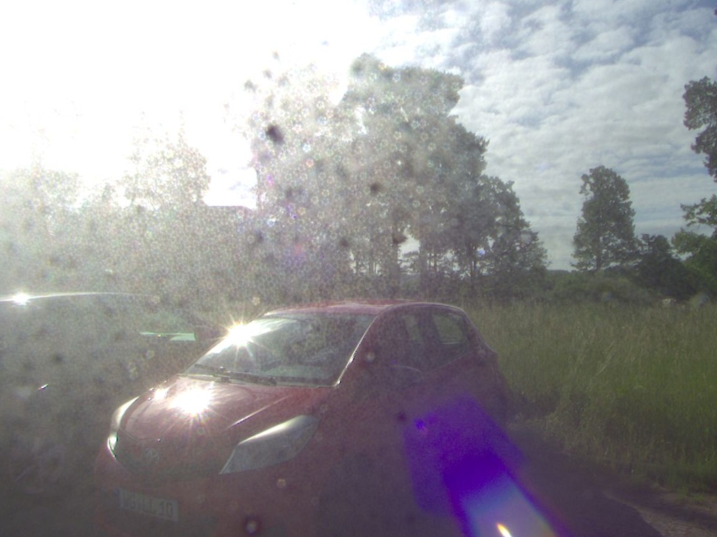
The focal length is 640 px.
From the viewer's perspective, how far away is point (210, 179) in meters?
69.8

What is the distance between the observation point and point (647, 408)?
20.3 feet

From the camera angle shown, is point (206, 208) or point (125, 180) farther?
point (125, 180)

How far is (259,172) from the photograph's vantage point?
59529mm

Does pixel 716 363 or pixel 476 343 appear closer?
pixel 476 343

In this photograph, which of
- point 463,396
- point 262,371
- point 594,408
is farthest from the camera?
point 594,408

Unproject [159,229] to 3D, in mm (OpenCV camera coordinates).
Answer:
(-22087, -4194, 71522)

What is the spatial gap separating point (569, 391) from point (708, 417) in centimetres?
133

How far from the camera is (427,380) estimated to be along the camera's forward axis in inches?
168

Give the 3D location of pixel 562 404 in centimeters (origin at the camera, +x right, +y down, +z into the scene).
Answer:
(227, 147, 719)

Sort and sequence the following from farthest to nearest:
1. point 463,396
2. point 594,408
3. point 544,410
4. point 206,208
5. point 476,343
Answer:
point 206,208
point 544,410
point 594,408
point 476,343
point 463,396

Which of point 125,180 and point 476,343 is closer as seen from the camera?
point 476,343

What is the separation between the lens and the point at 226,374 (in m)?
4.25

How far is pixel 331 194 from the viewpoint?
68248 millimetres

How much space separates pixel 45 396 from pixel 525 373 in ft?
18.9

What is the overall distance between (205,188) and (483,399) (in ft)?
211

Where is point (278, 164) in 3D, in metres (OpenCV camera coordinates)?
(-6.44, -7.98, 51.99)

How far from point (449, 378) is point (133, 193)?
7017 cm

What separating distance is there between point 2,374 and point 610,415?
5587 millimetres

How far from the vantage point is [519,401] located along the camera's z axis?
24.5 ft

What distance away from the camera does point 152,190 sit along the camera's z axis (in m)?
69.3

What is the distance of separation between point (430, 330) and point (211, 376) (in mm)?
1717

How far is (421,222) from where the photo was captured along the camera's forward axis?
62427mm
